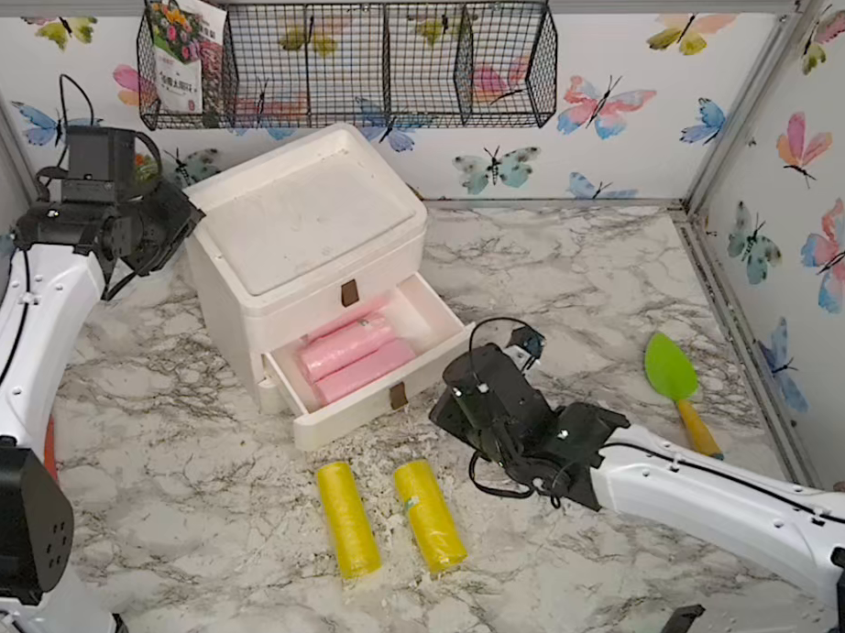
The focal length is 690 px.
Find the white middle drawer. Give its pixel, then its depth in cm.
(333, 376), 88.0 cm
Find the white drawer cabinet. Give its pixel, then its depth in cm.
(307, 254), 85.0 cm
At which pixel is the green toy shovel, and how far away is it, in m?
(669, 368), 1.016 m
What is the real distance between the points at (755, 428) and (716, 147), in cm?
47.4
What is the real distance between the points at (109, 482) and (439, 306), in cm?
49.5
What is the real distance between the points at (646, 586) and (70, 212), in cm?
77.5
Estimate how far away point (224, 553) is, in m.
0.855
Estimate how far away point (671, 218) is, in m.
1.215
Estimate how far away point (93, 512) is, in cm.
88.8
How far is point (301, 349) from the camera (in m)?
0.892
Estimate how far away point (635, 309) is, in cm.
109.3
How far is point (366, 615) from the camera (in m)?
0.811
